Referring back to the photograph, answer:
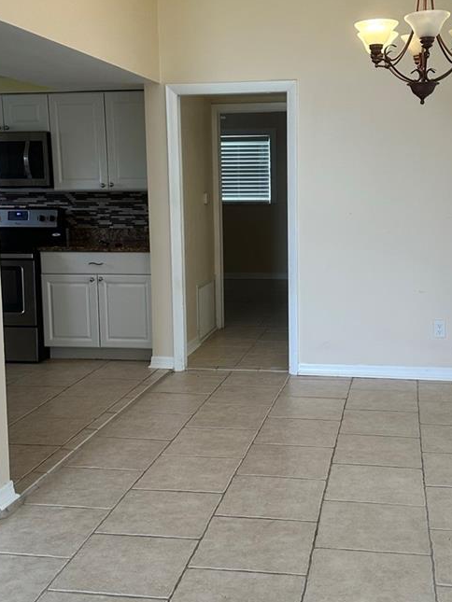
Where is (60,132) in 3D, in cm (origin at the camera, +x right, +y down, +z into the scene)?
(-122, -125, 549)

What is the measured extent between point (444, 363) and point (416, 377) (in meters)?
0.21

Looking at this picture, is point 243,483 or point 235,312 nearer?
point 243,483

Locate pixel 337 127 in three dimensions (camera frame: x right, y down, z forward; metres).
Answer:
(0.72, -1.12, 4.69)

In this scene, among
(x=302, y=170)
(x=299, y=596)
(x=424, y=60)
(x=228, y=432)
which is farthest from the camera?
(x=302, y=170)

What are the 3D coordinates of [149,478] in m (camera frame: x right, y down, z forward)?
(-0.34, 0.80, 3.41)

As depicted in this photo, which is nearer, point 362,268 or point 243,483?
point 243,483

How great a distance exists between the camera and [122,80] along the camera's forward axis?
471cm

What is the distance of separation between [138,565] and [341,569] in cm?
71

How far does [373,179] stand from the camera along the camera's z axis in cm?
469

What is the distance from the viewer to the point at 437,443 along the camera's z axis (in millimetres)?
3718

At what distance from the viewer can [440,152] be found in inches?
180

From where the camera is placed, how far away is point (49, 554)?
2.77 meters

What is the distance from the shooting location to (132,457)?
3683 mm

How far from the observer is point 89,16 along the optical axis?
147 inches

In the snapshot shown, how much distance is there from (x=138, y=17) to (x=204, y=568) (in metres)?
3.30

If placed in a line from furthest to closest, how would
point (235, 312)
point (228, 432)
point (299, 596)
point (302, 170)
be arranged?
point (235, 312) → point (302, 170) → point (228, 432) → point (299, 596)

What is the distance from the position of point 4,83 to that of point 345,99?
8.60ft

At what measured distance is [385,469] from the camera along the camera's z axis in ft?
11.2

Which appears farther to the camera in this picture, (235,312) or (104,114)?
(235,312)

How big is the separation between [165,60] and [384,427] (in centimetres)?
278

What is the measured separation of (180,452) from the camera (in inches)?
147

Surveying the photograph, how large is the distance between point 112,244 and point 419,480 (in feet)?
10.9
